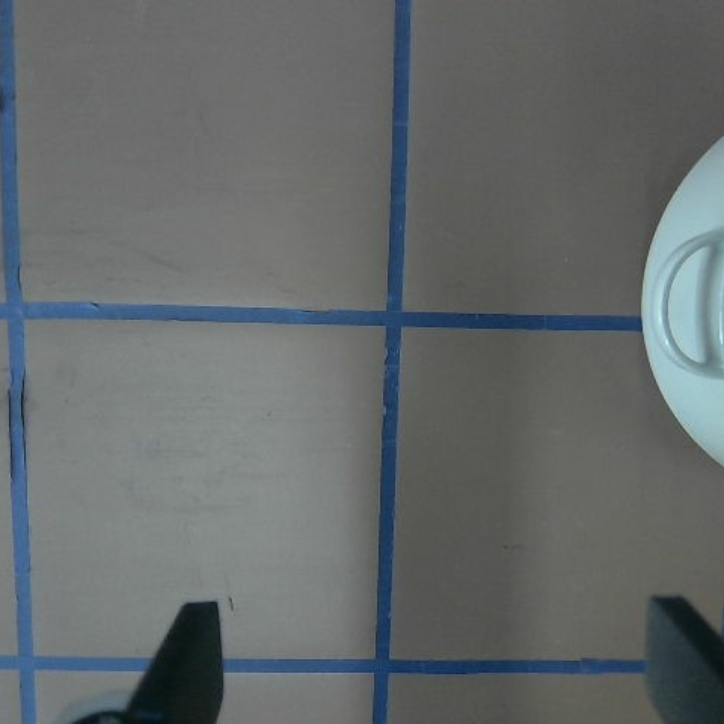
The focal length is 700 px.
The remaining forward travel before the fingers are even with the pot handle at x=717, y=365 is 18.5 cm.
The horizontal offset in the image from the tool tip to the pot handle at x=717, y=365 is 15.6 cm to the right.
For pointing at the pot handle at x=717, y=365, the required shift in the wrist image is up.
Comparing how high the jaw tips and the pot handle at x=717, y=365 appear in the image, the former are lower.
